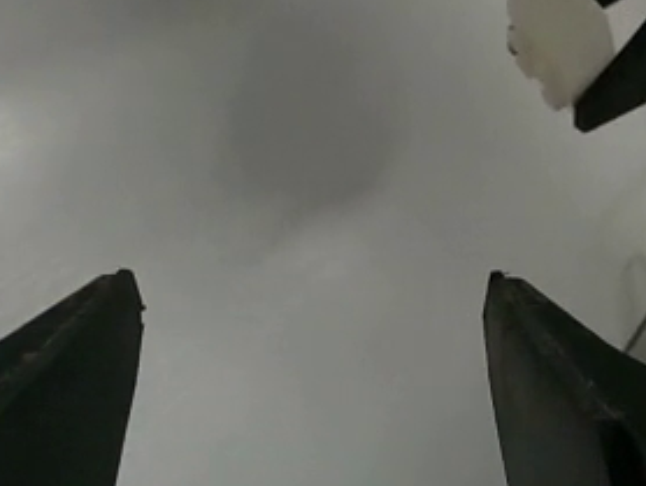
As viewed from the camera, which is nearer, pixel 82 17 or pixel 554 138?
pixel 82 17

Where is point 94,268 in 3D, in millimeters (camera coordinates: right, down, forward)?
(-78, 8, 315)

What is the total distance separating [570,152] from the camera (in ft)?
1.79

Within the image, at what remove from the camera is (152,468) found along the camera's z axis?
32.2 centimetres

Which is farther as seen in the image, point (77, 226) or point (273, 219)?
point (273, 219)

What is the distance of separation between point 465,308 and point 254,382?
0.14m

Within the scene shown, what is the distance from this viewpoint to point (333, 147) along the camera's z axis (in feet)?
1.32

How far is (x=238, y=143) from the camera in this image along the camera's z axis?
1.197 feet

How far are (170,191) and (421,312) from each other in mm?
148

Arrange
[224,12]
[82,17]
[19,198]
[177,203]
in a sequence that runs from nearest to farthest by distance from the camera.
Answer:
[19,198]
[82,17]
[177,203]
[224,12]

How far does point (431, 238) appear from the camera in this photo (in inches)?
17.46

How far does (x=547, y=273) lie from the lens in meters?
0.51

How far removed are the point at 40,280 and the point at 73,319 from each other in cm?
18.8

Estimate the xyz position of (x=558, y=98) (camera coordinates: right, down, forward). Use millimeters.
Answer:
(73, -45, 278)

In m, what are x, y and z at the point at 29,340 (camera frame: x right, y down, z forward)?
(-0.036, 0.012, 0.114)

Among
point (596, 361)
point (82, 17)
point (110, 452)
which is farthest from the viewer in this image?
point (82, 17)

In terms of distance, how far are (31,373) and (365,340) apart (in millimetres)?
306

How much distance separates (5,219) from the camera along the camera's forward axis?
29.4cm

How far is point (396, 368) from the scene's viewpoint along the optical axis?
1.362ft

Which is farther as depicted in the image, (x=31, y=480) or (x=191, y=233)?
(x=191, y=233)

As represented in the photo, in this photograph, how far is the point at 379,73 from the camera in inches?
16.95

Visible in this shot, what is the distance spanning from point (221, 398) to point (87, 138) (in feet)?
0.35

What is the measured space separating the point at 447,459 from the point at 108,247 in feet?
0.66
